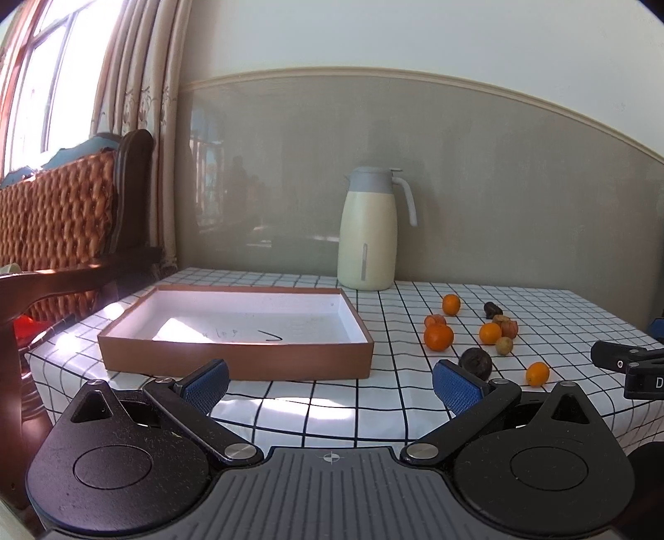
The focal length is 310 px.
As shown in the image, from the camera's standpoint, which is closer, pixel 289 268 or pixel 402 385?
pixel 402 385

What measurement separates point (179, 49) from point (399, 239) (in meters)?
0.876

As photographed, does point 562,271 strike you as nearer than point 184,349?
No

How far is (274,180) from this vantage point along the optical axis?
2.560 feet

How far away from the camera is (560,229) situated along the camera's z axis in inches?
28.97

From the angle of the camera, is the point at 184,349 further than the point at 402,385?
No

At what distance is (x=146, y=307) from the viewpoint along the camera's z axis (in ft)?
1.428

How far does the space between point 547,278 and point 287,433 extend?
2.875ft

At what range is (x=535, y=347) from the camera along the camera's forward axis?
421 millimetres

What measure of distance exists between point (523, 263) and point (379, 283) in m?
0.458

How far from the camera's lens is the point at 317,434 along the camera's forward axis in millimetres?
258

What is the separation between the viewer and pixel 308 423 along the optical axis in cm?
27.1

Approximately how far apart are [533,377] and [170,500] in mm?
391

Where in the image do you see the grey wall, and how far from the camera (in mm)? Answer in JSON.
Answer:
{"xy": [456, 214], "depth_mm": 761}

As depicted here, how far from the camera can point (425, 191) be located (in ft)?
2.477

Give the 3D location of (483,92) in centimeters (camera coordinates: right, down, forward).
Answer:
(42.0, -54.1, 66.3)

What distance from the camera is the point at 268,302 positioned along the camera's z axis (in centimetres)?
52.1

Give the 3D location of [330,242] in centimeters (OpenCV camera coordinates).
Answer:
(-0.4, -11.5, 80.9)
